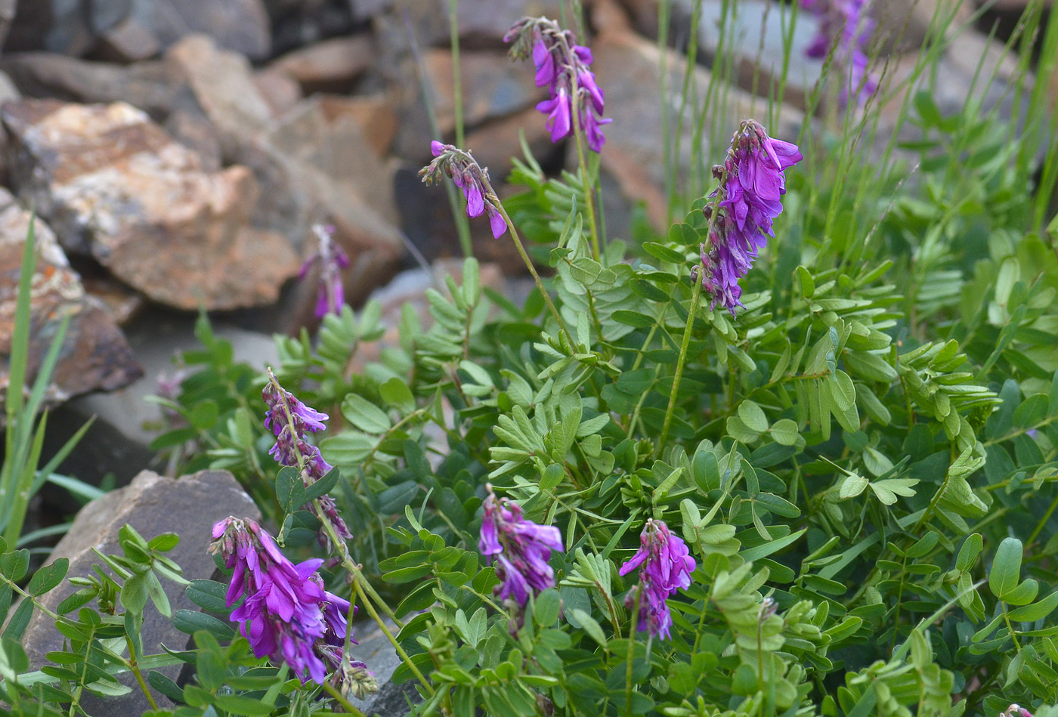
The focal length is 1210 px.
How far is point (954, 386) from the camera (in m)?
0.410
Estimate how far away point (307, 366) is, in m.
0.538
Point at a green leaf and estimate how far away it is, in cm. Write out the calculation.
Location: (1006, 568)
Opposite edges: (1000, 598), (1013, 537)
Size in pixels = √((1013 - 1000)² + (598 - 537)²) = 62 px
Actual size ≈ 2.0 cm
Distance from the camera = focal length × actual size / size in pixels = 1210 × 2.0 / 62 = 39.0 cm
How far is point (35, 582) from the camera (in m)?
0.394
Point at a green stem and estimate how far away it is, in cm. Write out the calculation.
Location: (680, 365)
Opposite edges: (659, 454), (700, 276)
Size in pixels = √((700 - 659)² + (454 - 276)²) = 183 px
Actual size ≈ 5.9 cm
Distance from the camera = focal length × actual size / size in pixels = 1210 × 5.9 / 183 = 39.0 cm
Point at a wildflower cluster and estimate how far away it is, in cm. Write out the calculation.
Location: (744, 208)
Opposite edges: (714, 306), (763, 128)
Size in pixels = √((763 - 714)² + (306 - 128)²) = 185 px
Actual size ≈ 5.7 cm
Distance from the camera = focal length × actual size / size in pixels = 1210 × 5.7 / 185 = 37.3 cm
